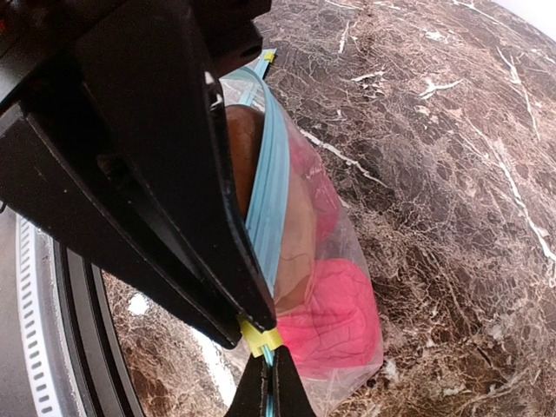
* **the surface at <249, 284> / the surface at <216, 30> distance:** 71 millimeters
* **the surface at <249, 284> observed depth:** 64 millimeters
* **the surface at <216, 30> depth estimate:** 77 millimeters
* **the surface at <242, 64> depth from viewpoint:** 96 millimeters
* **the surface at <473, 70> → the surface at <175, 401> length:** 431 millimeters
